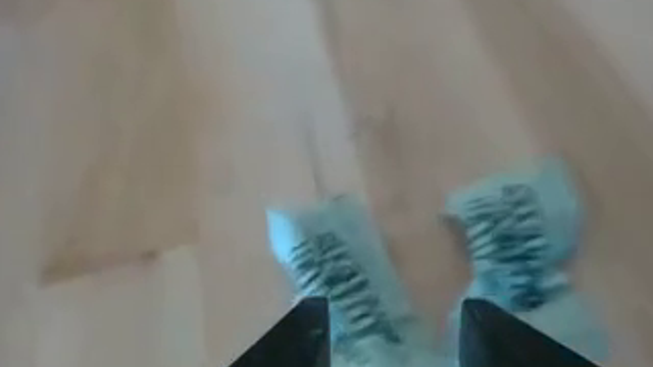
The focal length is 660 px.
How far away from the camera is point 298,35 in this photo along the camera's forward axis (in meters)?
0.21

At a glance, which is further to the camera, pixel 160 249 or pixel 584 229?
pixel 160 249

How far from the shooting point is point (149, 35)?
22.6 centimetres

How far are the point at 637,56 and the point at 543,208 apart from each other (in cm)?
6.1

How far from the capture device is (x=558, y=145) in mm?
166

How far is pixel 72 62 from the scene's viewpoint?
22.5 centimetres

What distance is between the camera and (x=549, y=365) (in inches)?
3.07

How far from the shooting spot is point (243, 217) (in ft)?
0.56

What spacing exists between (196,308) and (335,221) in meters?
0.04

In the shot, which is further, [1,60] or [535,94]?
[1,60]

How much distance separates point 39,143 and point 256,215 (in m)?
0.08

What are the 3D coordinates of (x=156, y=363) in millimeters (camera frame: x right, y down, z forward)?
(-39, 41, 150)

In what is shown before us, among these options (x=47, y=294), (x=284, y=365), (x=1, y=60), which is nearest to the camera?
(x=284, y=365)

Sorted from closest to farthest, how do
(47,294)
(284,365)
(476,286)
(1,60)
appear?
(284,365) → (476,286) → (47,294) → (1,60)

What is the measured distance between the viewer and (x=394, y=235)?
0.521 feet

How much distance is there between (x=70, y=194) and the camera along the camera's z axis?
18.8 centimetres

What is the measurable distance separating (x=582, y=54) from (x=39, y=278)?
158 millimetres

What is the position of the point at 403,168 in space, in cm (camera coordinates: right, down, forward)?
(2.0, -0.4, 17.1)

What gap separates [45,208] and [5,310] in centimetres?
3.2

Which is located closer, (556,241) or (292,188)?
(556,241)

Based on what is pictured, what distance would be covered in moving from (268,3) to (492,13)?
2.92 inches

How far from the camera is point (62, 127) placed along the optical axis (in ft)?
0.68

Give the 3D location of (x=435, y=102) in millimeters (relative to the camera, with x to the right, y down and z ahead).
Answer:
(30, -22, 182)
